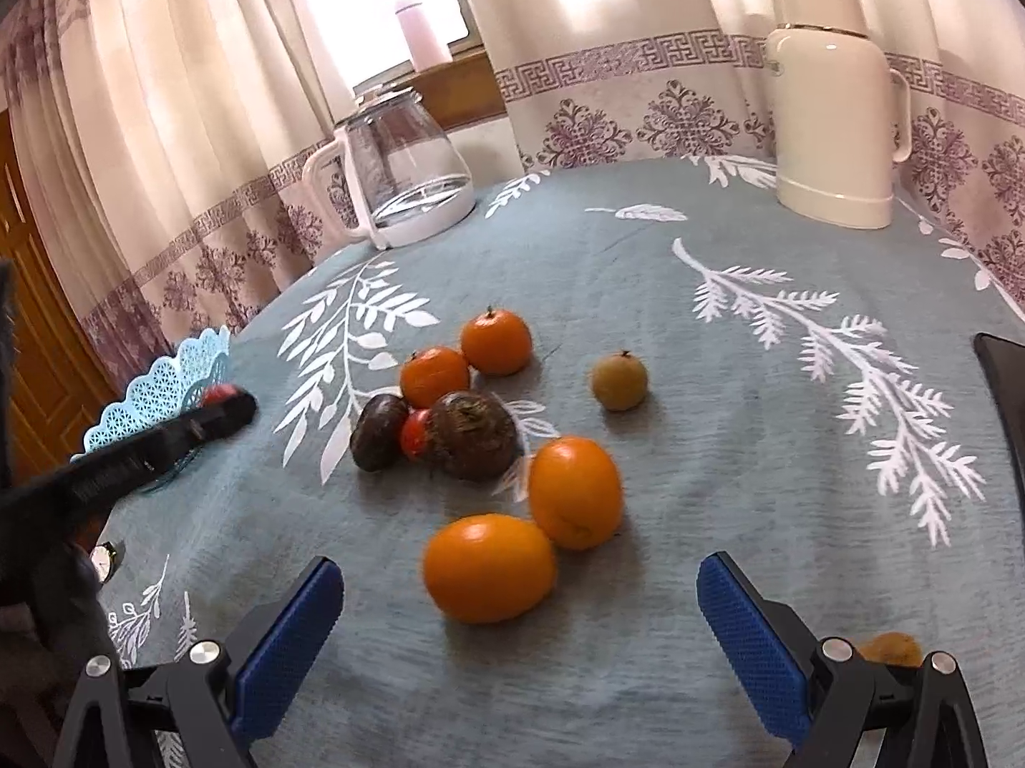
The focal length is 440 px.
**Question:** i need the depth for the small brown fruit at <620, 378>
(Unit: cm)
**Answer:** 19.5

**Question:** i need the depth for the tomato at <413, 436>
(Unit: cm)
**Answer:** 20.4

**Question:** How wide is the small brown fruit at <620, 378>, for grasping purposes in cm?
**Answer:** 2.6

